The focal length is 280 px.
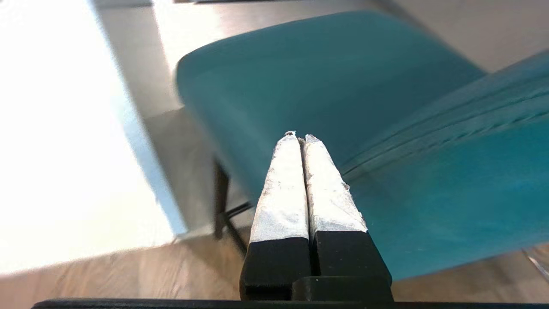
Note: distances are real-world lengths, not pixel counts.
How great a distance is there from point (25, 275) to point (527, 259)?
4.897ft

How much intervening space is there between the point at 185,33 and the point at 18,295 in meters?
1.452

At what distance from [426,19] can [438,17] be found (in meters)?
0.097

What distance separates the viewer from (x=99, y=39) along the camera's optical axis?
38.7 cm

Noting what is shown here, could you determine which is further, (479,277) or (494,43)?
(494,43)

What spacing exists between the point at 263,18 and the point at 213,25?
0.340 meters

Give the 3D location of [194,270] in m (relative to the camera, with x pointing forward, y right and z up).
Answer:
(0.790, -0.229, -0.317)

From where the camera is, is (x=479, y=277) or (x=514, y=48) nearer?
(x=479, y=277)

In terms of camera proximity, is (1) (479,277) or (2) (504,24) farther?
(2) (504,24)

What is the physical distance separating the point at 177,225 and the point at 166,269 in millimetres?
126

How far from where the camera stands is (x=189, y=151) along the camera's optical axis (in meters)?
1.063

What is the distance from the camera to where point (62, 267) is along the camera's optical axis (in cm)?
76.8

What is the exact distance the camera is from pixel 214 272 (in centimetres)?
79.0

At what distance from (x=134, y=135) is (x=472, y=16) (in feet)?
5.430

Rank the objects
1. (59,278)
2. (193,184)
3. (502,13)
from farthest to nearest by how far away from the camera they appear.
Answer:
(502,13) > (193,184) > (59,278)

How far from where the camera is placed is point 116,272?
2.526 ft

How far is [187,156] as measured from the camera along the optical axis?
1045 mm

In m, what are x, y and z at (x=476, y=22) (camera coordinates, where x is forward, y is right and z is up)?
(1.365, 0.998, 0.678)

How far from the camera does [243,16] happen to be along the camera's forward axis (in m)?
1.849

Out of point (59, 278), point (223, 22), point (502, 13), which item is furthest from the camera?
point (223, 22)

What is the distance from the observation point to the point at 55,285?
2.424 ft

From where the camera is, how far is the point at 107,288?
0.742 metres

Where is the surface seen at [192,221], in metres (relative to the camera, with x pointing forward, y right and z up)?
(0.885, -0.261, -0.197)
